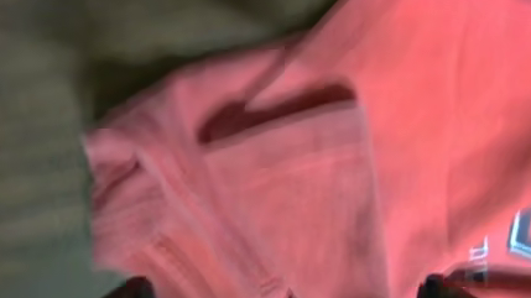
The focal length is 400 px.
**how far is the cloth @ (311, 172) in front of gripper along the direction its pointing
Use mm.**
78

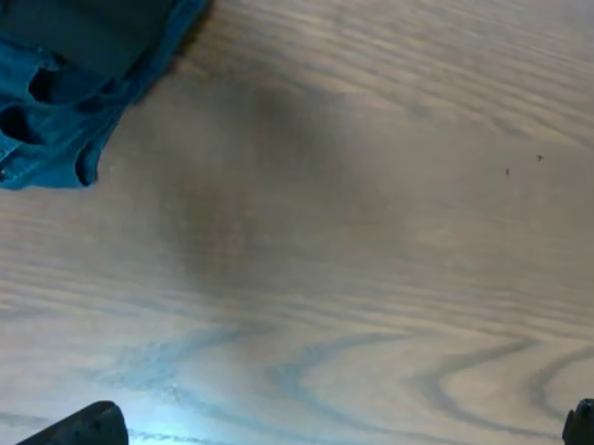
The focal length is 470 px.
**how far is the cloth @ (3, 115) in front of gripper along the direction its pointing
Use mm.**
204

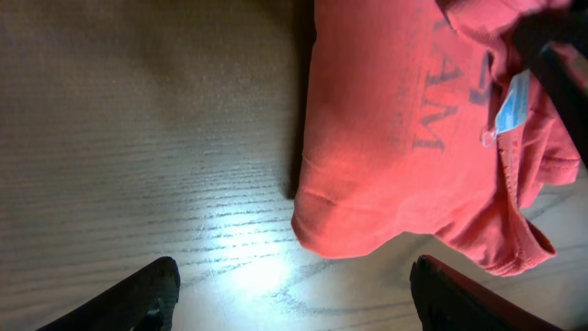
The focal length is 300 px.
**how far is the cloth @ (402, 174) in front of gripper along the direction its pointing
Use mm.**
68

